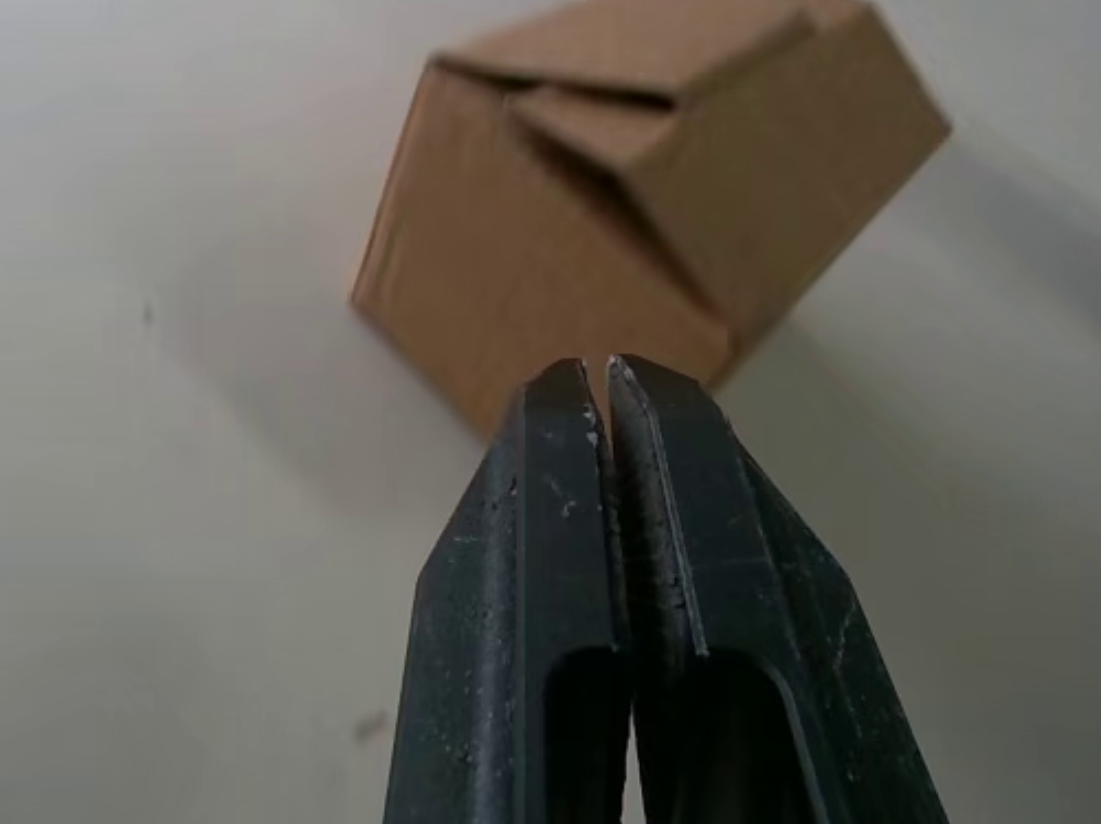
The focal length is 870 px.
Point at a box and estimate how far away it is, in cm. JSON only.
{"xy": [631, 170], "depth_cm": 13.4}
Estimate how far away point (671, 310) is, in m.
0.135
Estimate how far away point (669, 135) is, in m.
0.142
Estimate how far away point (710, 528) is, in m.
0.065
